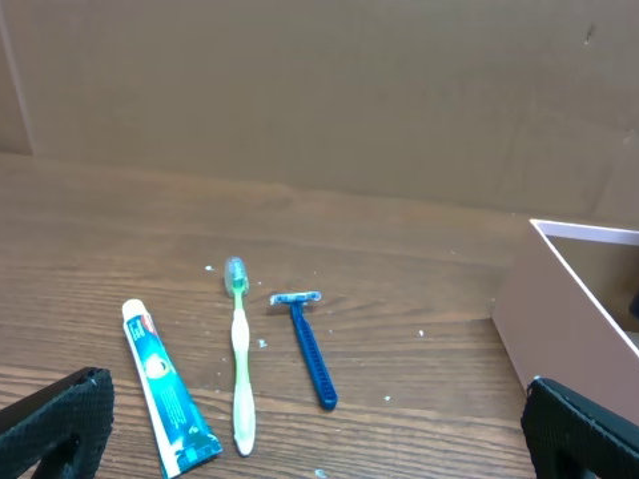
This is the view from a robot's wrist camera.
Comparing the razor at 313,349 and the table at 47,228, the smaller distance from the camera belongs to the razor.
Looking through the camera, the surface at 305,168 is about 612 mm away.
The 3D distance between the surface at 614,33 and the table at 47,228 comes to 682 mm.
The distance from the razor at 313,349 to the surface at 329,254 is 156 mm.
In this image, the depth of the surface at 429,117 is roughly 567 mm.
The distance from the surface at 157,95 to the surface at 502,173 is 481 mm.
